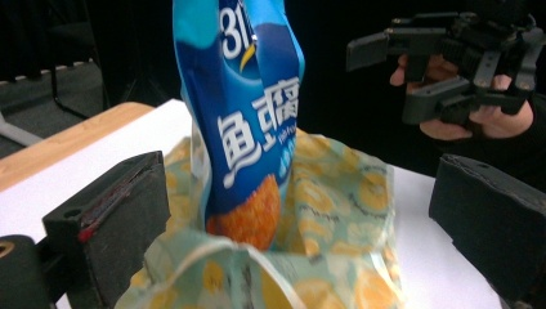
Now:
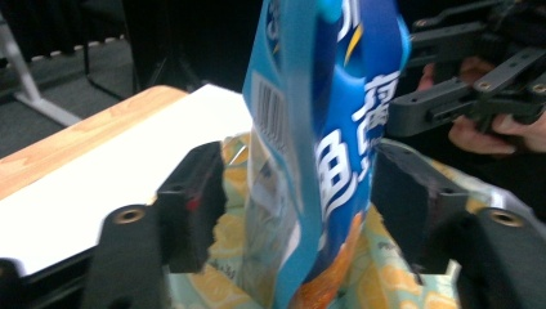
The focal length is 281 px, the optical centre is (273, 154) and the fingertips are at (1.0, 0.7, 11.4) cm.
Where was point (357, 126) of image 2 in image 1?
[257, 111]
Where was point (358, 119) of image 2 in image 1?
[258, 106]
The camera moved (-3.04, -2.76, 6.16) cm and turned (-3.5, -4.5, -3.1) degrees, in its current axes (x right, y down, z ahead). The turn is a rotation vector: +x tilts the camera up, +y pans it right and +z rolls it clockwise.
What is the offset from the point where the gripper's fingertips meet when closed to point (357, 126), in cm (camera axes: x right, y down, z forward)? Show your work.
In image 1: (257, 111)
Lens distortion: small
Without the rotation = (257, 111) rotated by (3.5, 4.5, 3.1) degrees = (282, 93)
Shift in x = 282 - 357 = -75 px
Pixels from centre = 282 - 273 = 9 px
Depth = (focal length × move right - pixels from centre × move ahead) / shift = (281 × (-3.04) - 9 × 6.16) / (-75) = (-854.24 - 55.44) / (-75) = -909.68 / (-75) = 12.1 cm
Right of the camera = (x - centre x) × depth / focal length = (357 - 273) × 12.1 / 281 = 3.6 cm
Down from the camera = (y - centre y) × depth / focal length = (126 - 154) × 12.1 / 281 = -1.2 cm
Offset = (right, down, depth) - fingertips = (3.6, -1.2, 12.1) - (1.0, 0.7, 11.4) = (2.6, -1.9, 0.7) cm
Would the fingertips close on that exact spot? maybe
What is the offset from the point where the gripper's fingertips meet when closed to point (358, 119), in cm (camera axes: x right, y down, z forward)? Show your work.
In image 1: (258, 106)
Lens distortion: small
Without the rotation = (258, 106) rotated by (3.5, 4.5, 3.1) degrees = (283, 88)
Shift in x = 283 - 358 = -75 px
Pixels from centre = 283 - 273 = 10 px
Depth = (focal length × move right - pixels from centre × move ahead) / shift = (281 × (-3.04) - 10 × 6.16) / (-75) = (-854.24 - 61.6) / (-75) = -915.84 / (-75) = 12.2 cm
Right of the camera = (x - centre x) × depth / focal length = (358 - 273) × 12.2 / 281 = 3.7 cm
Down from the camera = (y - centre y) × depth / focal length = (119 - 154) × 12.2 / 281 = -1.5 cm
Offset = (right, down, depth) - fingertips = (3.7, -1.5, 12.2) - (1.0, 0.7, 11.4) = (2.7, -2.2, 0.8) cm
Would the fingertips close on that exact spot? no
